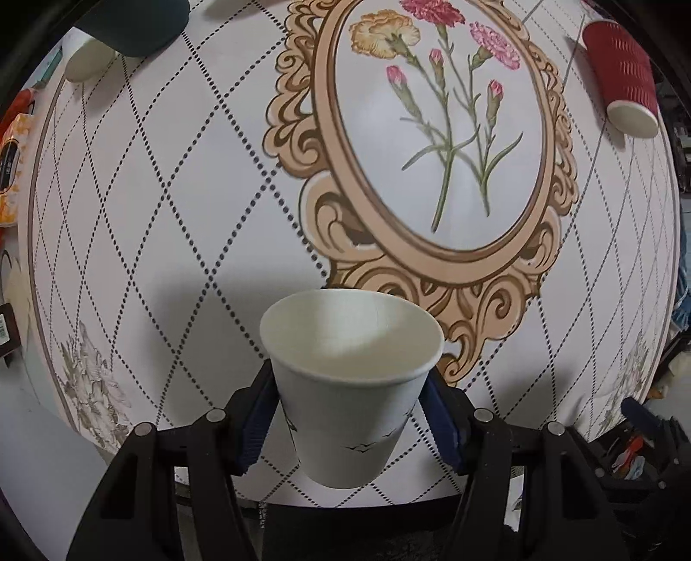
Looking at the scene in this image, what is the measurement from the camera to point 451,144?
0.369ft

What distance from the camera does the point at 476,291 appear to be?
0.131 metres

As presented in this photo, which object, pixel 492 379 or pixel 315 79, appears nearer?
pixel 315 79

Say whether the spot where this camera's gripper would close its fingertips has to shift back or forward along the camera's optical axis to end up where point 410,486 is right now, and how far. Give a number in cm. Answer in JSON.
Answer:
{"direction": "forward", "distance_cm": 3.2}

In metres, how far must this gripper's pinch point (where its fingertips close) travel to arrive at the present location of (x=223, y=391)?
0.080

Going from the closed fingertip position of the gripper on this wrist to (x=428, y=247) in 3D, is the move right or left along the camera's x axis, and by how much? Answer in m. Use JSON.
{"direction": "right", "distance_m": 0.040}

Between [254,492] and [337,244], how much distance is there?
0.205 metres

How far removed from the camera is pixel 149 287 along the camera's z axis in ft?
0.411

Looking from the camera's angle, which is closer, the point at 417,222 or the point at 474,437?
the point at 474,437

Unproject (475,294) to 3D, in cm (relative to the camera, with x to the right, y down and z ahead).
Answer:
(6.9, 0.1, 13.1)

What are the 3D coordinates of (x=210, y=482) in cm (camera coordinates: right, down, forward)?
(-3.4, 4.6, 4.6)

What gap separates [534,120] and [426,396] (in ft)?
0.561

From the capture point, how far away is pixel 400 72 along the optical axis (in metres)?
0.103

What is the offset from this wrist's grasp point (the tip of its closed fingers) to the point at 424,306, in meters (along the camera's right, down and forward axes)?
(0.040, -0.027, 0.002)

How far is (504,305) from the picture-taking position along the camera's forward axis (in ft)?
0.437

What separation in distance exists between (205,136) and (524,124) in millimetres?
182

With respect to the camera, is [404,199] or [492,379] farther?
[492,379]

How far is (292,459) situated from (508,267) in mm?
184

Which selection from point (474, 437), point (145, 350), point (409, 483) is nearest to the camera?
point (474, 437)

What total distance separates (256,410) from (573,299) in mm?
196

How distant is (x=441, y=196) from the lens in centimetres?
11.9

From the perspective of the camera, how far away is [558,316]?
0.441 ft

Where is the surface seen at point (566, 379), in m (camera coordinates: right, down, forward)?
(0.173, 0.069, 0.148)

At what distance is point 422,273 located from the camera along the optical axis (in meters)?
0.128

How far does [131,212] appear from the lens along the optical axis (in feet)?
0.376

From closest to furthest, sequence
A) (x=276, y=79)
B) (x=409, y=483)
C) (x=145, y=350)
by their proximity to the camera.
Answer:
(x=276, y=79) < (x=145, y=350) < (x=409, y=483)

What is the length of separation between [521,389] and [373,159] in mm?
173
